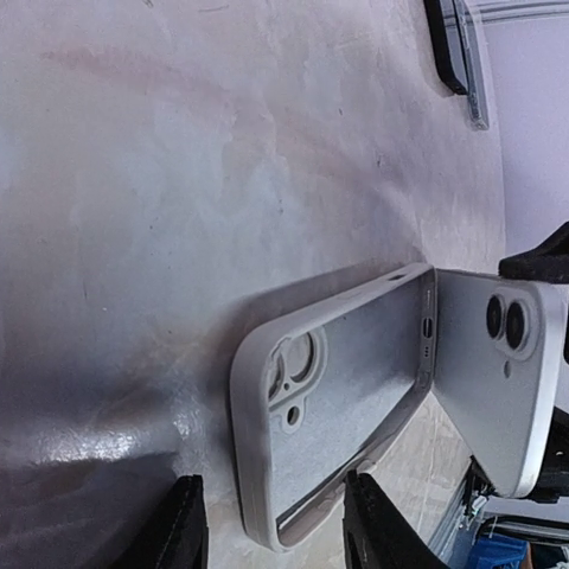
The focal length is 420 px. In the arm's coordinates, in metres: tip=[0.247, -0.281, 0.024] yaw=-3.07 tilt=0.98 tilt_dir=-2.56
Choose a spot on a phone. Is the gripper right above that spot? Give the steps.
Phone: at (500, 331)
Spot straight below the gripper: (232, 476)
Gap right in the image ≈ 0.071 m
Gap up in the image ≈ 0.033 m
Image right, in the arm's axes = (cos(yaw), sin(yaw)) = (cos(-3.07), sin(-3.07)) = (-0.997, -0.072)
Image up, in the arm's axes = (-sin(yaw), cos(yaw)) = (0.072, -0.997)
Move = gap right * image right + gap up * image up = 0.071 * (-0.997, -0.072) + 0.033 * (0.072, -0.997) = (-0.068, -0.038) m
Goal = tip + move = (0.247, -0.281) + (-0.068, -0.038) = (0.179, -0.319) m
Distance to move = sqrt((-0.068)^2 + (-0.038)^2) = 0.078 m
Lined up (within 0.02 m)? 0.078 >= 0.02, so no
